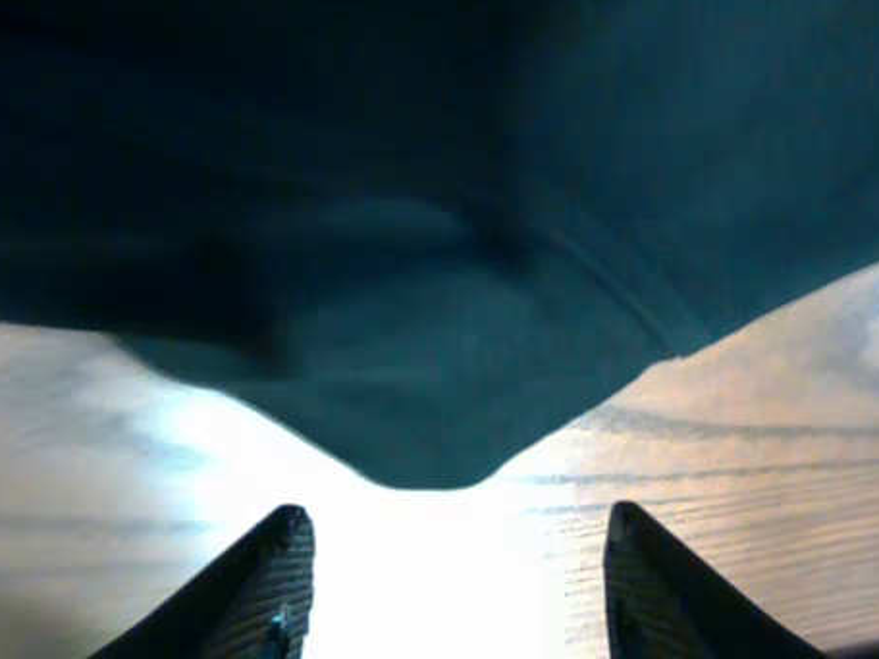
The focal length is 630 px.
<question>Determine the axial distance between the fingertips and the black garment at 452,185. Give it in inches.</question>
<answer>Around 2.3 in.</answer>
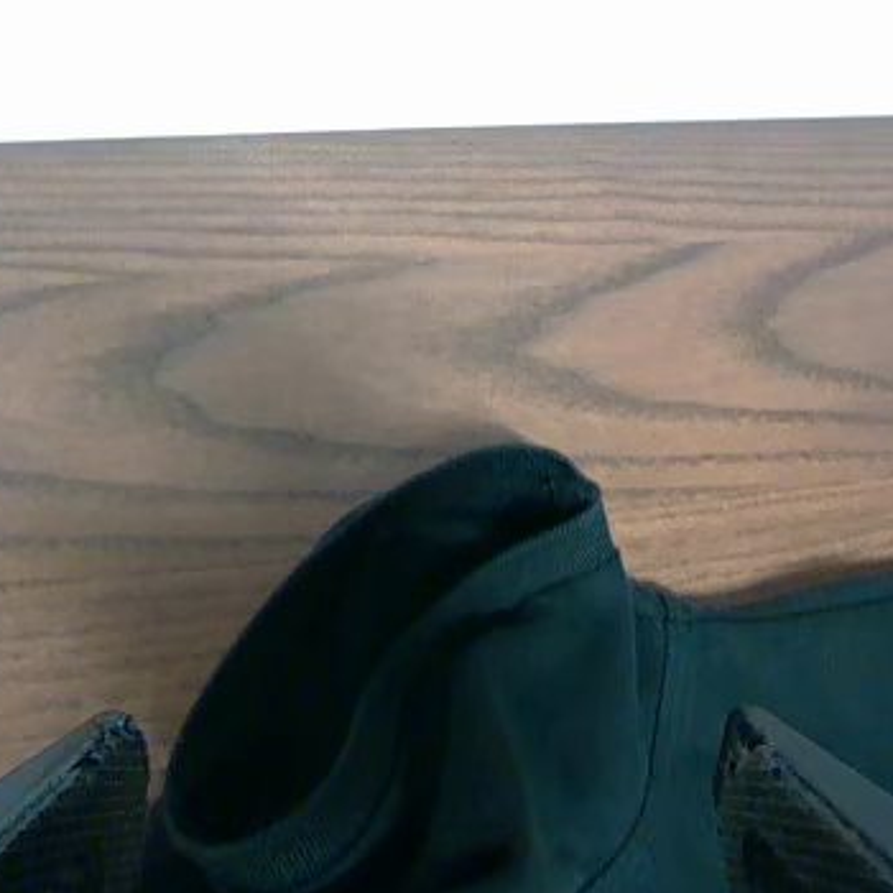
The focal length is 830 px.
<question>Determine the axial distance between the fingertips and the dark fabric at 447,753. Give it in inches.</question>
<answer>Around 2.6 in.</answer>
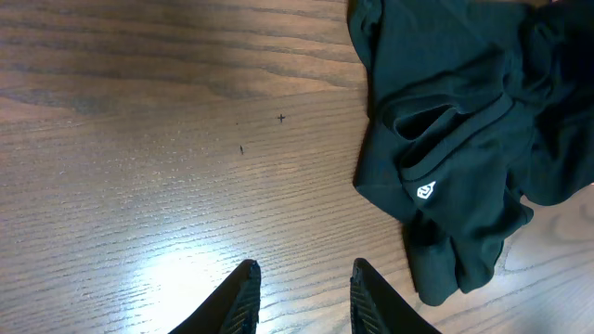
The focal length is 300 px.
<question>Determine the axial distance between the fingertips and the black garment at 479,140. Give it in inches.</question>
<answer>Around 6.9 in.</answer>
